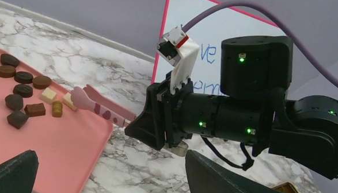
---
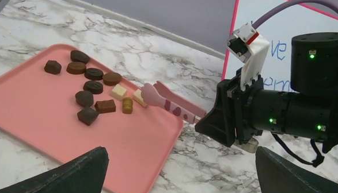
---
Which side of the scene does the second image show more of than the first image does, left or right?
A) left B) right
A

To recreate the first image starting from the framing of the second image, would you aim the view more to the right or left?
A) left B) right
B

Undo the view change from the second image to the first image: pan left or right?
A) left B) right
A

